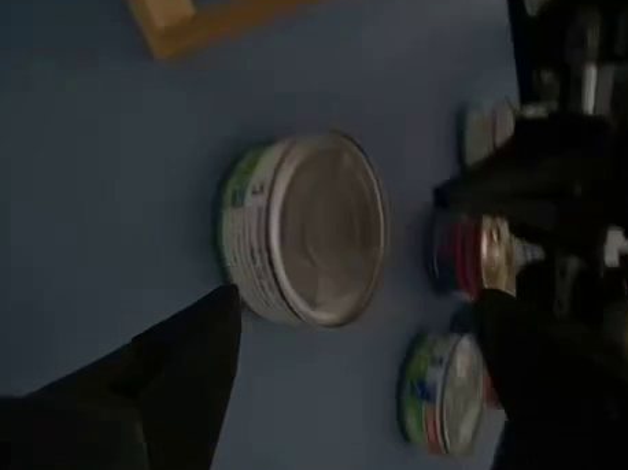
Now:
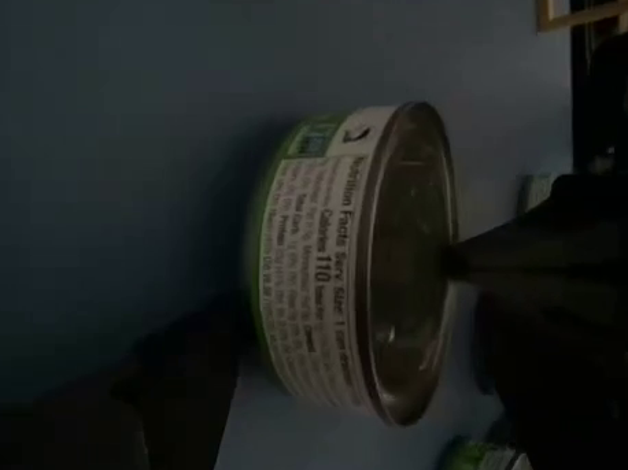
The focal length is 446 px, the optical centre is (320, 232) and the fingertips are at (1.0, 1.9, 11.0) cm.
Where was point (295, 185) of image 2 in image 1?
[234, 227]
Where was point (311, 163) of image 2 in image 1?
[239, 211]
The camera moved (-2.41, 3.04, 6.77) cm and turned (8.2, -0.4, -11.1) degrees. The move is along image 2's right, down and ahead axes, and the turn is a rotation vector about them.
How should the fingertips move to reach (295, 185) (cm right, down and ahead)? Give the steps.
Same point in image 1: (234, 227)
Lens distortion: small
Corrected for the turn = (234, 227) rotated by (-8.2, 0.4, 11.1) degrees = (233, 274)
Parallax in y = 274 - 185 = 89 px
Pixels from centre = 274 - 232 = 42 px
Depth = (focal length · move down - pixels from centre · move ahead) / parallax = (446 · 3.04 - 42 · 6.77) / 89 = (1355.84 - 284.34) / 89 = 1071.5 / 89 = 12.0 cm
Right of the camera = (x - centre x) · depth / focal length = (295 - 320) · 12.0 / 446 = -0.7 cm
Down from the camera = (y - centre y) · depth / focal length = (185 - 232) · 12.0 / 446 = -1.3 cm
From the fingertips = (right, down, depth) - fingertips = (-0.7, -1.3, 12.0) - (1.0, 1.9, 11.0) = (-1.7, -3.2, 1.0) cm
Would the fingertips close on that exact spot? no
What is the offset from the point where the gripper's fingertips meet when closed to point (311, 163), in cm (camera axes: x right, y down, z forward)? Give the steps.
Same point in image 1: (239, 211)
Lens distortion: small
Corrected for the turn = (239, 211) rotated by (-8.2, 0.4, 11.1) degrees = (241, 260)
Parallax in y = 260 - 163 = 97 px
Pixels from centre = 260 - 232 = 28 px
Depth = (focal length · move down - pixels from centre · move ahead) / parallax = (446 · 3.04 - 28 · 6.77) / 97 = (1355.84 - 189.56) / 97 = 1166.28 / 97 = 12.0 cm
Right of the camera = (x - centre x) · depth / focal length = (311 - 320) · 12.0 / 446 = -0.2 cm
Down from the camera = (y - centre y) · depth / focal length = (163 - 232) · 12.0 / 446 = -1.9 cm
From the fingertips = (right, down, depth) - fingertips = (-0.2, -1.9, 12.0) - (1.0, 1.9, 11.0) = (-1.2, -3.8, 1.0) cm
Would the fingertips close on that exact spot? no
